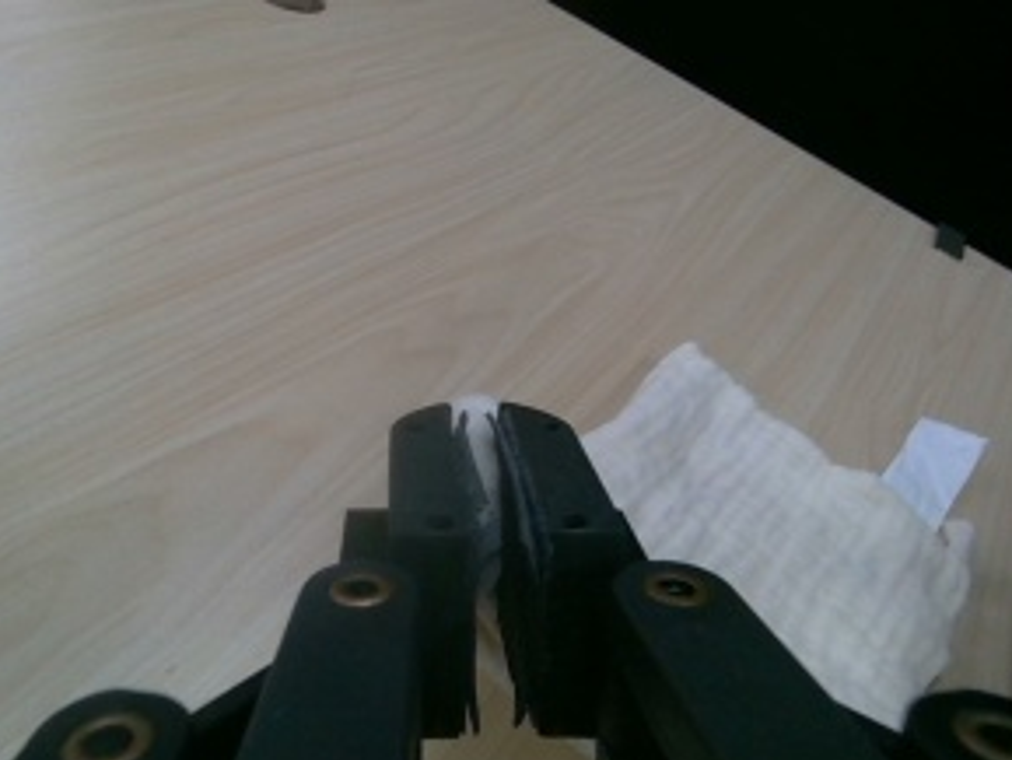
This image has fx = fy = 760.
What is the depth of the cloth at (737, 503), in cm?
25.6
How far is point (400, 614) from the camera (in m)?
0.07
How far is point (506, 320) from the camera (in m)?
0.33
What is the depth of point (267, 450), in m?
0.25
